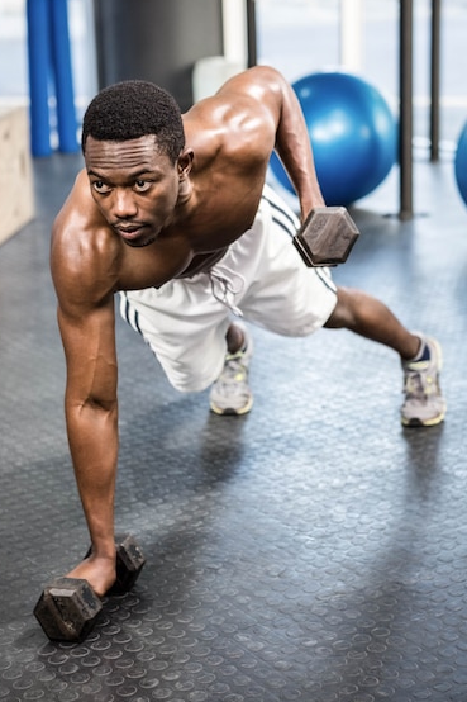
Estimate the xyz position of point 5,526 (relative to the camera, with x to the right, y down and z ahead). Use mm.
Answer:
(-426, 328, 2123)

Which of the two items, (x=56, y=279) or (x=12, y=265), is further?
(x=12, y=265)

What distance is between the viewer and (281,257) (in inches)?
84.2

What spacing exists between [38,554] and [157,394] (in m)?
0.84

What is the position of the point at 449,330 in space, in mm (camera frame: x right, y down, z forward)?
(605, -58, 3156)

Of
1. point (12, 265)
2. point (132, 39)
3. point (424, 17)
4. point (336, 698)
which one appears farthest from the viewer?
point (424, 17)

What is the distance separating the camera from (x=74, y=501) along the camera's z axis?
2.22 m

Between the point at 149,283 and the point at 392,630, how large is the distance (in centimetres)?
65

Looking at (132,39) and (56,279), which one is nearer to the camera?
(56,279)

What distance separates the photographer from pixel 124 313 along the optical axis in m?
2.19

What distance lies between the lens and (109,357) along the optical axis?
1722 millimetres

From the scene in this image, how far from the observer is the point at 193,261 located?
1978 millimetres

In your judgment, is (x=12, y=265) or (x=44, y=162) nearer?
(x=12, y=265)

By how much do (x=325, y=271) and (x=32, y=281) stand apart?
182cm

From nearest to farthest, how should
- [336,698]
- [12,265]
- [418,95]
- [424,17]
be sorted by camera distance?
[336,698] → [12,265] → [418,95] → [424,17]

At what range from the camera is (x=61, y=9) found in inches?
232

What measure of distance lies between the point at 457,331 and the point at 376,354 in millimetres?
279

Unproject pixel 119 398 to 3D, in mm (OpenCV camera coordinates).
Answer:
(-277, 115, 2752)

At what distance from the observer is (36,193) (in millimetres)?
5216

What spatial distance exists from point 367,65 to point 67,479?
6.57 meters

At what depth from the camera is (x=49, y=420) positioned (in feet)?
8.71

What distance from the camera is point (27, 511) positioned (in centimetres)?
219

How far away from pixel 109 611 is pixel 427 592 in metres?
0.52
